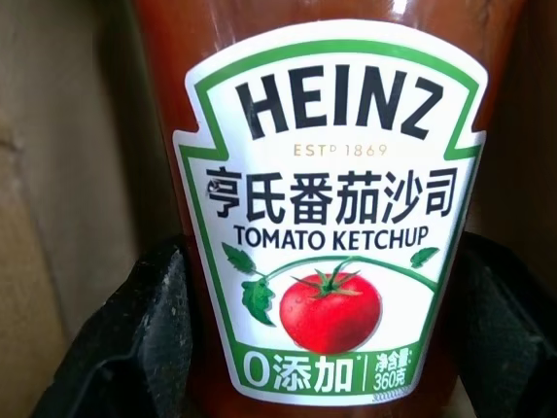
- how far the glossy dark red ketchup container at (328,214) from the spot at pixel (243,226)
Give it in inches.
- 0.6 in
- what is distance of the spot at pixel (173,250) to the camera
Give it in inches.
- 3.0 in
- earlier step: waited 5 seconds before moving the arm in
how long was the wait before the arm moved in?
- 5 seconds
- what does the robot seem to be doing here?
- it seems to be picking up a bottle of ketchup.
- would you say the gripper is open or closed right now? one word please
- open
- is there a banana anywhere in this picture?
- no, there's no banana in view.
